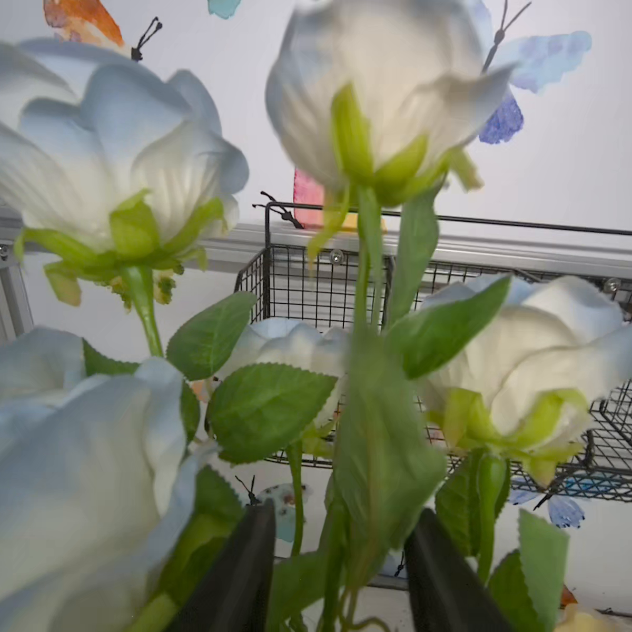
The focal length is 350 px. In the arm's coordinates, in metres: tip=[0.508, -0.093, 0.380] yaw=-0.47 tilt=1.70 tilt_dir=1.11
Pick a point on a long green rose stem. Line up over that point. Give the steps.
Long green rose stem: at (138, 275)
Going straight down, the gripper lands at: (328, 597)
Gap right in the picture ≈ -0.068 m
Gap up in the picture ≈ 0.037 m
Picture right, in the arm's axes = (cos(yaw), sin(yaw)) = (cos(-0.47), sin(-0.47)) = (0.892, -0.453)
Picture up, in the arm's axes = (-sin(yaw), cos(yaw)) = (0.453, 0.892)
Move = gap right × picture right + gap up × picture up = -0.068 × (0.892, -0.453) + 0.037 × (0.453, 0.892) = (-0.044, 0.064) m
New position = tip + move = (0.508, -0.093) + (-0.044, 0.064) = (0.464, -0.029) m
Distance to move = √((-0.044)² + 0.064²) = 0.078 m
Lined up to begin with (within 0.02 m)? 0.078 ≥ 0.02, so no
